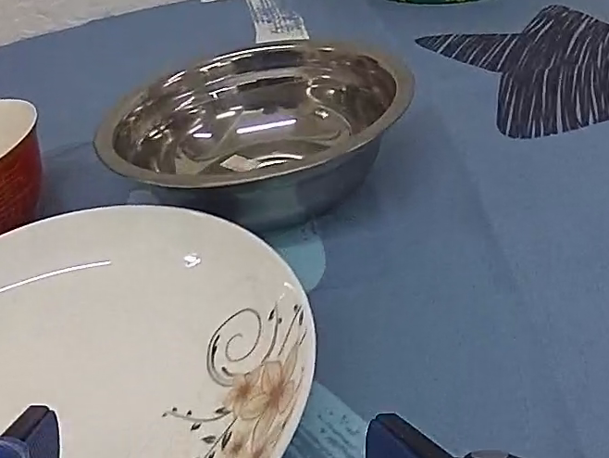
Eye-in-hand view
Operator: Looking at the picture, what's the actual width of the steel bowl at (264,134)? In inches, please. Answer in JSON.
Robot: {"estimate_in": 4.9}
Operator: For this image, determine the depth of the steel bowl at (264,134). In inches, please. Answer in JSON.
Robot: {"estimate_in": 13.6}
